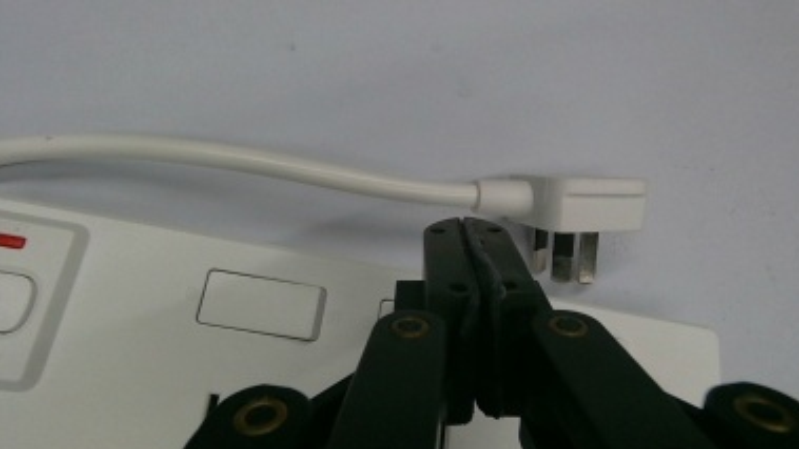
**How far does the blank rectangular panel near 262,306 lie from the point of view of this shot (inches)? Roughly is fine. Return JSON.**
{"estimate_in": 5}

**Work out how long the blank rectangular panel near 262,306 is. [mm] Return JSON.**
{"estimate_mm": 29}

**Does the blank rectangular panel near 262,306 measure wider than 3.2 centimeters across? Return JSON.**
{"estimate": false}

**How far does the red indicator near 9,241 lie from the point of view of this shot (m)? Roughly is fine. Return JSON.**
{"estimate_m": 0.10}

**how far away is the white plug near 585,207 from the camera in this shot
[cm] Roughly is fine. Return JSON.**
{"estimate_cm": 13}

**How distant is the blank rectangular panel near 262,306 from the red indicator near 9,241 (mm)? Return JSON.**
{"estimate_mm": 58}

